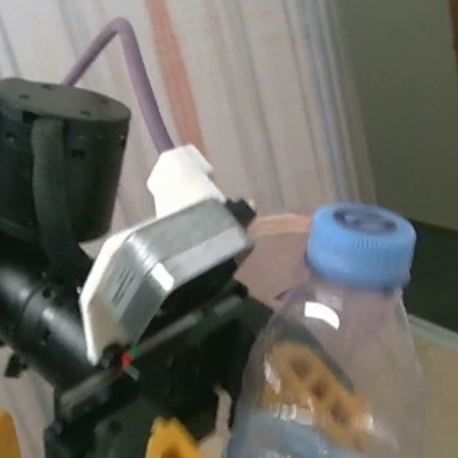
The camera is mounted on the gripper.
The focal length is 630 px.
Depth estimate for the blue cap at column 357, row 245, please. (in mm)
181

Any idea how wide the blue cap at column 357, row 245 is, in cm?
3.1

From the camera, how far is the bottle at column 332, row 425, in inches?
7.8

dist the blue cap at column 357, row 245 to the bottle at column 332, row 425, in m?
0.059

